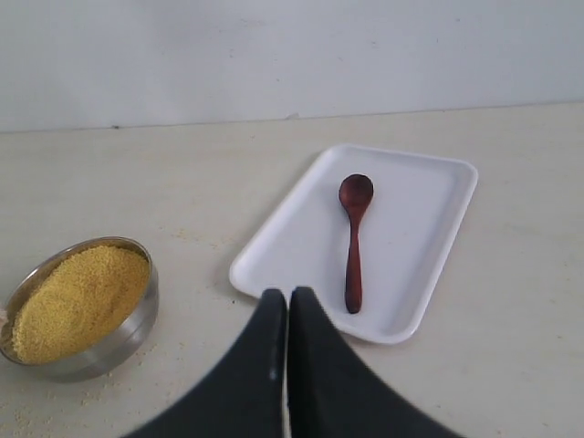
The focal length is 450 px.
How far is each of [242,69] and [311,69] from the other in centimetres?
10.3

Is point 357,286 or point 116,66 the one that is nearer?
point 357,286

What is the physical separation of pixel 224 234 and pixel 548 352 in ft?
1.10

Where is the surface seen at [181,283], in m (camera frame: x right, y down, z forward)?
(-0.116, 0.089, 0.479)

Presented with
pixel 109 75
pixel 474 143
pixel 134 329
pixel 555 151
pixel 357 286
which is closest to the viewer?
pixel 134 329

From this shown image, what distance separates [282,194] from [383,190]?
0.407 feet

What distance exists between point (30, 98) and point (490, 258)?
2.516ft

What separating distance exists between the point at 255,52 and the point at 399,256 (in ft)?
1.18

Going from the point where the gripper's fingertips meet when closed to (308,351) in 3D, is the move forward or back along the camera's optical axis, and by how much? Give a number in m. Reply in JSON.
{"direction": "back", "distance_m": 0.035}

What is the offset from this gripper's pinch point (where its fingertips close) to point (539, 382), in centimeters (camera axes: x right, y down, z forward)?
(18.3, 10.2, 21.1)

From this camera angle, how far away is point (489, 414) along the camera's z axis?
1.056ft

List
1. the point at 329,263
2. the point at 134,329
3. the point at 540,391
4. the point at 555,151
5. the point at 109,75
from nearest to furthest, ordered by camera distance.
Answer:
the point at 540,391, the point at 134,329, the point at 329,263, the point at 555,151, the point at 109,75

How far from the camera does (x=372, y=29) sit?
575mm

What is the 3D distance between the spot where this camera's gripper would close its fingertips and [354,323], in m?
0.29

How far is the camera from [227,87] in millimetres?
685

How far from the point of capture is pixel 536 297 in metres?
0.39

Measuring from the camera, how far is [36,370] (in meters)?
0.36

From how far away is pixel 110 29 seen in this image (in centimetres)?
65.6

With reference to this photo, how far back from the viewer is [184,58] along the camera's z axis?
665 mm

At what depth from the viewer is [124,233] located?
0.56m

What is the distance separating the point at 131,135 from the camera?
30.15 inches

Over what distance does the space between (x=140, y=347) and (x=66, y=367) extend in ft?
0.26

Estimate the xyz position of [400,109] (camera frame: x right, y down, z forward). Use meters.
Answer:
(0.158, -0.130, 0.648)

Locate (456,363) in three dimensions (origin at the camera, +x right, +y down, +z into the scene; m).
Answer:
(0.130, 0.128, 0.355)

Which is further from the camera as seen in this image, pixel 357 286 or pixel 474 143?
pixel 474 143

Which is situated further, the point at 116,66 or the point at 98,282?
the point at 116,66

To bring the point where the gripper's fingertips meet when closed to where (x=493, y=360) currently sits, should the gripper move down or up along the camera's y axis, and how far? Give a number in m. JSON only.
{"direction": "down", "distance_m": 0.093}
